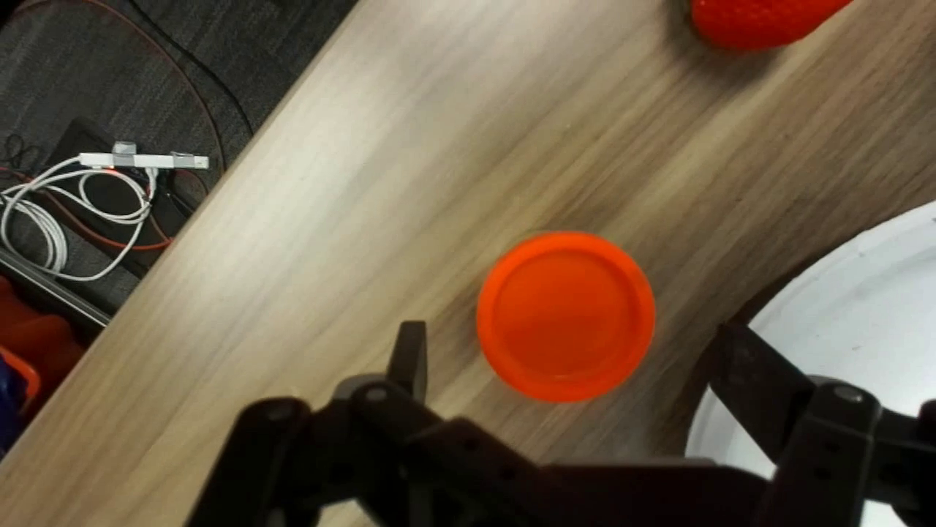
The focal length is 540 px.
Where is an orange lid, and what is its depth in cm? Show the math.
Location: (542, 292)
Edge pixels: (477, 317), (654, 317)
Span in pixels = 654 - 477 = 177 px
Actual span ≈ 5.1 cm
Depth = focal length × actual span / span in pixels = 540 × 5.1 / 177 = 15.6 cm
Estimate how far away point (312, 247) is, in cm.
20.6
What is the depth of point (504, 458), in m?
0.088
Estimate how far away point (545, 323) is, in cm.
15.7
